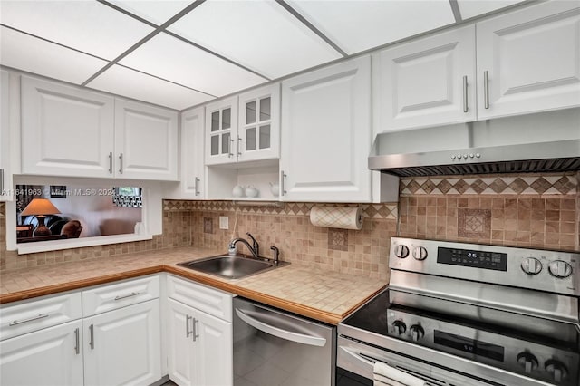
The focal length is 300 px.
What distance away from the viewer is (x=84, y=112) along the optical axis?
200 cm

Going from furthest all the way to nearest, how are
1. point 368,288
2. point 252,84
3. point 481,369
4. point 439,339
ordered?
point 252,84
point 368,288
point 439,339
point 481,369

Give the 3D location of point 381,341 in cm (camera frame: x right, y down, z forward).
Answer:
(33, 54, 109)

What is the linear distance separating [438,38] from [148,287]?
86.3 inches

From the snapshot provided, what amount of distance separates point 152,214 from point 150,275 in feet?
2.58

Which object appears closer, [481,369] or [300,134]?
[481,369]

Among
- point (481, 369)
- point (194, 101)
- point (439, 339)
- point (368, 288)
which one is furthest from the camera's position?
point (194, 101)

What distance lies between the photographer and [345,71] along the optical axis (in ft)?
5.09

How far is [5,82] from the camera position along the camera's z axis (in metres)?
1.67

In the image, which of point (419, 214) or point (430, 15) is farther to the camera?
point (419, 214)

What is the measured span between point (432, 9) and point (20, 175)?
2464mm

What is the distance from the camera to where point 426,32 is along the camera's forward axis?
130 centimetres

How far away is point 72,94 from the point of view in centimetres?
193

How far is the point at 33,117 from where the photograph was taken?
1.79 meters

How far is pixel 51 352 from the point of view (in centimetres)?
162

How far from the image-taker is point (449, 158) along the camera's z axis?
113 centimetres

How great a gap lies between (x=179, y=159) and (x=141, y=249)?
2.82ft

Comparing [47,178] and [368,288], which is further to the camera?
[47,178]

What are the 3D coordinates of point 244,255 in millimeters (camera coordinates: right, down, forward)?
(-371, 503, 2432)

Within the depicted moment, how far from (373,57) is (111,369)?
92.1 inches

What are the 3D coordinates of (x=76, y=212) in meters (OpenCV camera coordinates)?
(-1.64, 0.15, 2.31)

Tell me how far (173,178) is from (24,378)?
149 cm

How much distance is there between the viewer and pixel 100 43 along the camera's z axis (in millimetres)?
1397
